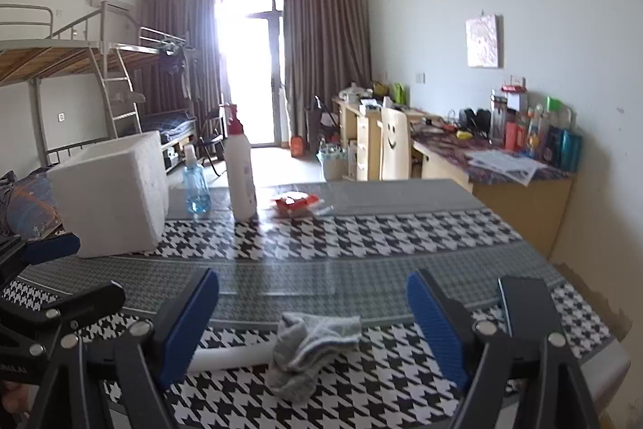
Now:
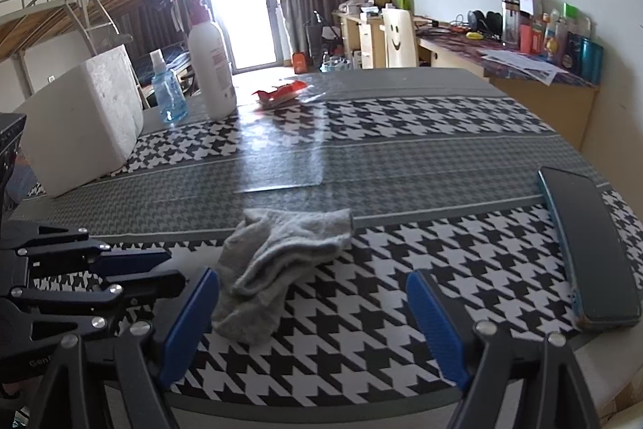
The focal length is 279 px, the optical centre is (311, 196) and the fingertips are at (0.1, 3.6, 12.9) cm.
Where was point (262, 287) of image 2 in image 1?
[308, 367]
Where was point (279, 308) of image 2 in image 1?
[315, 379]
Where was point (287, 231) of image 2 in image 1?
[321, 332]
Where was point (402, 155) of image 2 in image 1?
[394, 271]
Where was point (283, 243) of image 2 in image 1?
[321, 339]
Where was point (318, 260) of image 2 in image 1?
[341, 350]
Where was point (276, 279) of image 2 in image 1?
[317, 361]
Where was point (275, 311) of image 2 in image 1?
[313, 381]
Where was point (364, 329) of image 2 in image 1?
[367, 392]
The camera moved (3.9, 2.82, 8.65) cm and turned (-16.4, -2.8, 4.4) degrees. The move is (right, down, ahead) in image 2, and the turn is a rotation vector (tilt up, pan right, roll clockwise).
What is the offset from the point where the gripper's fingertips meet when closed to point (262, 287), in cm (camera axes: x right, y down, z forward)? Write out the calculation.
Match in image 1: (308, 367)
Lens distortion: significant, but it mostly cancels in the depth
Without the rotation = (308, 367) rotated by (16.4, 2.8, -4.4) degrees = (330, 271)
Parallax in x = 330 - 262 = 68 px
Pixels from centre = 330 - 311 = 19 px
Depth = (focal length * move right - pixels from centre * move ahead) / parallax = (279 * 3.9 - 19 * 8.65) / 68 = (1088.1 - 164.35) / 68 = 923.75 / 68 = 13.6 cm
Right of the camera ≈ -2.5 cm
Down from the camera ≈ 4.7 cm
From the fingertips = (right, down, depth) - fingertips = (-2.5, 4.7, 13.6) - (0.1, 3.6, 12.9) = (-2.6, 1.1, 0.7) cm
Would closing now pinch that exact spot? maybe
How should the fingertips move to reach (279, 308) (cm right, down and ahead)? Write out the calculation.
Match in image 1: (315, 379)
Lens distortion: too large to triangulate
Depth ≈ 13.9 cm
Right of the camera ≈ -1.7 cm
Down from the camera ≈ 6.0 cm
From the fingertips = (right, down, depth) - fingertips = (-1.7, 6.0, 13.9) - (0.1, 3.6, 12.9) = (-1.8, 2.4, 1.0) cm
Would closing now pinch that exact spot? no
